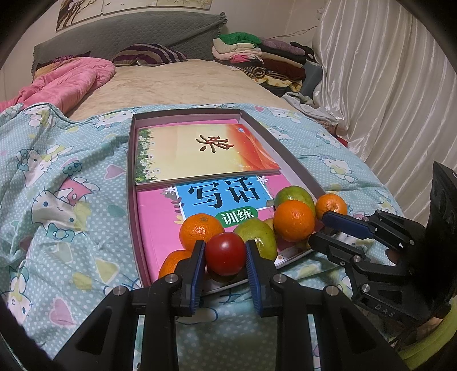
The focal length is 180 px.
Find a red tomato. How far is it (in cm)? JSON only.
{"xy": [226, 253], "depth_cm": 10.5}
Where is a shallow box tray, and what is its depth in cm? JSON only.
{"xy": [130, 160], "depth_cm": 18.9}
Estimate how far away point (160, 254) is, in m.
0.147
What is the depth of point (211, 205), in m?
0.197
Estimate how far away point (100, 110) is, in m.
0.324
